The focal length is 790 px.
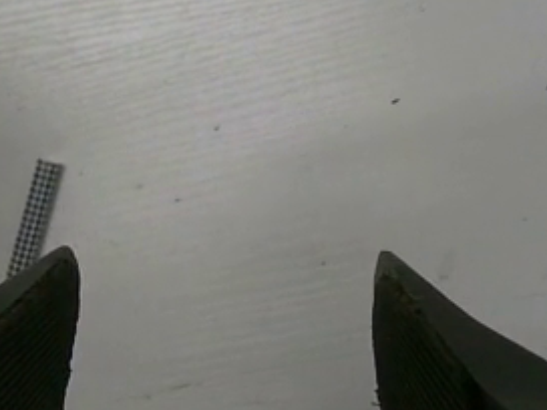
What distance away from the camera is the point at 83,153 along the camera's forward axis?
12.26 inches

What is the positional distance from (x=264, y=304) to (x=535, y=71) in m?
0.139

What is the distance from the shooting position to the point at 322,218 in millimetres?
309

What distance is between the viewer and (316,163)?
30.9 centimetres

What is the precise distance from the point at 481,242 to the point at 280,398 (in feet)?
0.326

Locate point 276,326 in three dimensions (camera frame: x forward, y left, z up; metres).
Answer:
(0.311, -0.001, -0.048)

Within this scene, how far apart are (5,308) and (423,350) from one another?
0.058 m

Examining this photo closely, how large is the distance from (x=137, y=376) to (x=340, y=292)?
87mm

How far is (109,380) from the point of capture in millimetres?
314

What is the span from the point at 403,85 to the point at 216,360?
0.428ft

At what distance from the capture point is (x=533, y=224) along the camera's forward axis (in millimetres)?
307

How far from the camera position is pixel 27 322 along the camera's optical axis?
11.6 cm

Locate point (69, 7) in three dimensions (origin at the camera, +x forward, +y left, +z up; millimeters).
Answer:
(310, 81, 79)

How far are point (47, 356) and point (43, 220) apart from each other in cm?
19.1

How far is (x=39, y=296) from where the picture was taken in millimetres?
122

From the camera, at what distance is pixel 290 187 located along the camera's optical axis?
309mm

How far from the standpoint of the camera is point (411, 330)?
4.30 inches

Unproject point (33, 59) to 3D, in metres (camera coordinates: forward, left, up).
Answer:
(0.311, 0.096, 0.058)
